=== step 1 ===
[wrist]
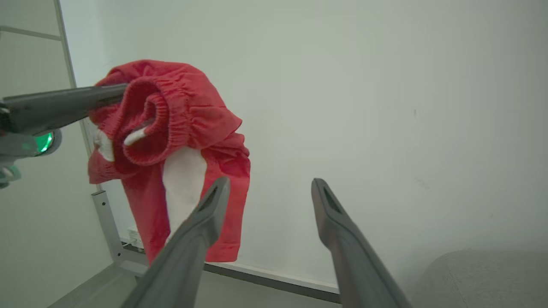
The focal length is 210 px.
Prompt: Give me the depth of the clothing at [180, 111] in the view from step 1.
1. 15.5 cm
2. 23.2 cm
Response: 1. 15.5 cm

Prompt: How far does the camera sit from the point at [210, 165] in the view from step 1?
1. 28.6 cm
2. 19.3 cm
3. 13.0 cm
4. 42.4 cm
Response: 2. 19.3 cm

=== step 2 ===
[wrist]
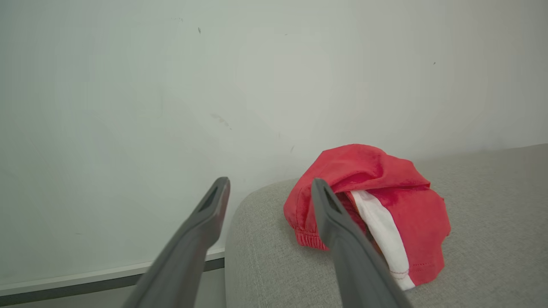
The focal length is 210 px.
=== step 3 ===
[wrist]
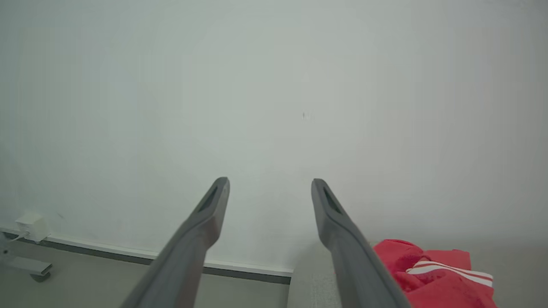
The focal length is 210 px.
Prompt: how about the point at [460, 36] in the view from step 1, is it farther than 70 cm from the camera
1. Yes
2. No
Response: 2. No

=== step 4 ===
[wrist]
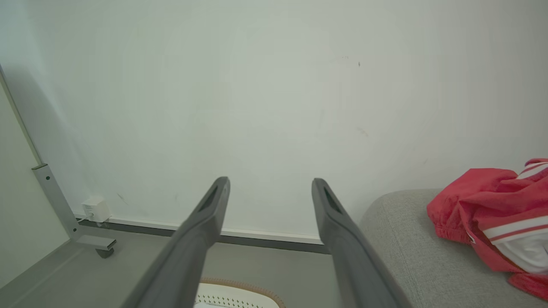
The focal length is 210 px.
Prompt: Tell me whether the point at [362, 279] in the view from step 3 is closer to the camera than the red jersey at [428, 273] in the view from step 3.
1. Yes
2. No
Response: 1. Yes

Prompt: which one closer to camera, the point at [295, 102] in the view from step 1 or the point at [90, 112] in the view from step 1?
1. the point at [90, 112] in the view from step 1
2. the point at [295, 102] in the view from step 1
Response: 1. the point at [90, 112] in the view from step 1

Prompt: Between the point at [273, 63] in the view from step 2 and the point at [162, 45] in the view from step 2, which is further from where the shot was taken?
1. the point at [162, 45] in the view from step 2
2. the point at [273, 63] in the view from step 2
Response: 2. the point at [273, 63] in the view from step 2

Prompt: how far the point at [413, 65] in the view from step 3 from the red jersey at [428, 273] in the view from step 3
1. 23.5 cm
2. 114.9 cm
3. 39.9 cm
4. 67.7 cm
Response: 3. 39.9 cm

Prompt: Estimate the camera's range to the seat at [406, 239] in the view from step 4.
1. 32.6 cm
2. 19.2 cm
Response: 1. 32.6 cm

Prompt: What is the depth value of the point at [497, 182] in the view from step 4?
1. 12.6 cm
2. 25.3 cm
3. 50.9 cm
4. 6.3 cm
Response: 2. 25.3 cm

